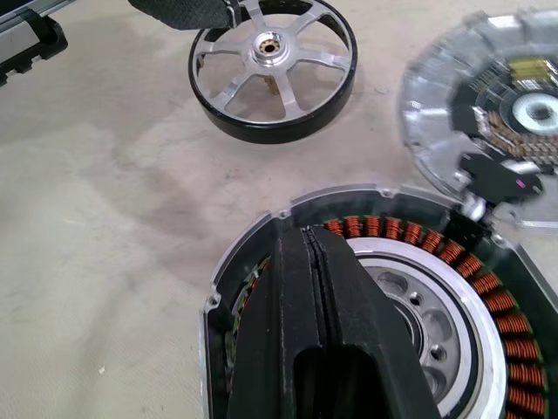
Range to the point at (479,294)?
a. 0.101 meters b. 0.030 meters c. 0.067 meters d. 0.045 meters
a. 0.101 meters

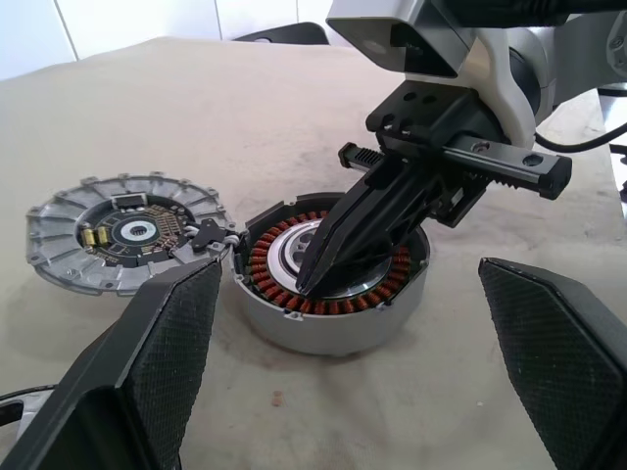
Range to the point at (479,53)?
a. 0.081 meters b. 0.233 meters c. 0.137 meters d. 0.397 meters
c. 0.137 meters

